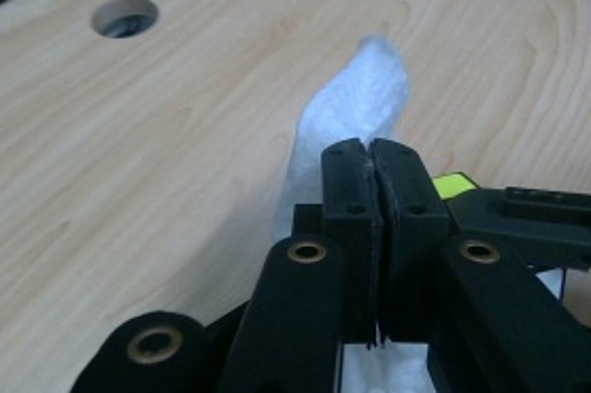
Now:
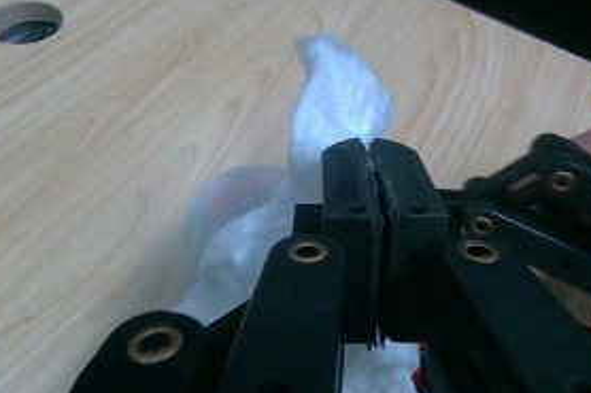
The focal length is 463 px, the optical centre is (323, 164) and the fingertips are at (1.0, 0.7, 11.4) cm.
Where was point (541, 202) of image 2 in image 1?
out of view
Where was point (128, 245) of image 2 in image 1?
[227, 231]
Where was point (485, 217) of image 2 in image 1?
out of view
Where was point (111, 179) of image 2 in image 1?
[209, 167]
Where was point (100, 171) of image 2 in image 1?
[199, 158]
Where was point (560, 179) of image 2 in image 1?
out of view
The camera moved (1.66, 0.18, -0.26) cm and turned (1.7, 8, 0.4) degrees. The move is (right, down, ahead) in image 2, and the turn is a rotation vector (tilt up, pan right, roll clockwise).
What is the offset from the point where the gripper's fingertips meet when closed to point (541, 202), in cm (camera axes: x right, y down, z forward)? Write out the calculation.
Same point in image 1: out of view, so can't triangulate
Estimated depth ≈ 11.9 cm
Right of the camera = (x - centre x) * depth / focal length = (541 - 323) * 11.9 / 463 = 5.6 cm
Down from the camera = (y - centre y) * depth / focal length = (202 - 164) * 11.9 / 463 = 1.0 cm
From the fingertips = (right, down, depth) - fingertips = (5.6, 1.0, 11.9) - (1.0, 0.7, 11.4) = (4.6, 0.3, 0.5) cm
Would closing now pinch that exact spot? maybe
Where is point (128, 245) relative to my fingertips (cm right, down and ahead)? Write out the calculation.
Same point in image 1: (227, 231)
Lens distortion: small
Without the rotation = (227, 231) rotated by (-1.7, -8, -0.4) degrees = (157, 249)
Disparity in x = 157 - 128 = 29 px
Pixels from centre = 157 - 323 = -166 px
Depth = (focal length * move right - pixels from centre * move ahead) / disparity = (463 * 1.66 - (-166) * (-0.26)) / 29 = (768.58 - 43.16) / 29 = 725.42 / 29 = 25.0 cm
Right of the camera = (x - centre x) * depth / focal length = (128 - 323) * 25.0 / 463 = -10.5 cm
Down from the camera = (y - centre y) * depth / focal length = (245 - 164) * 25.0 / 463 = 4.4 cm
From the fingertips = (right, down, depth) - fingertips = (-10.5, 4.4, 25.0) - (1.0, 0.7, 11.4) = (-11.5, 3.7, 13.6) cm
Would closing now pinch that exact spot? no
